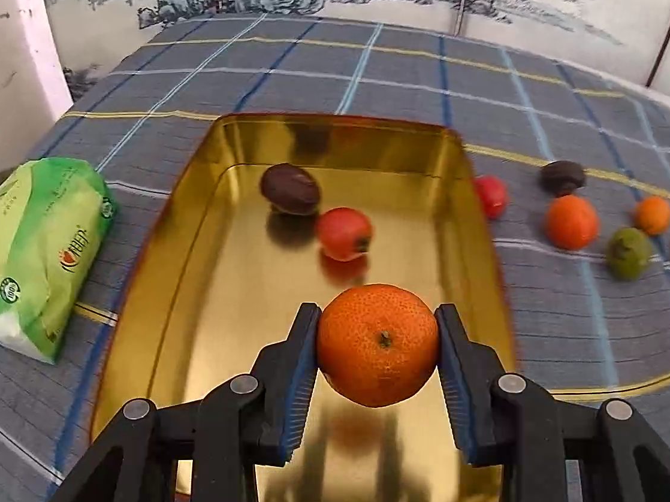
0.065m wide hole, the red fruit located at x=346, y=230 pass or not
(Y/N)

Y

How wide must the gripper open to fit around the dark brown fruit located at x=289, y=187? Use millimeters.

About 40mm, judging by the image.

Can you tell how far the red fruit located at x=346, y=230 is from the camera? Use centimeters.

Close to 20.7cm.

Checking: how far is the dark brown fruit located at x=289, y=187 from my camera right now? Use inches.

It's roughly 8.8in from the lens.

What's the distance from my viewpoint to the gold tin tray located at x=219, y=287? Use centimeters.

20.2cm or so.

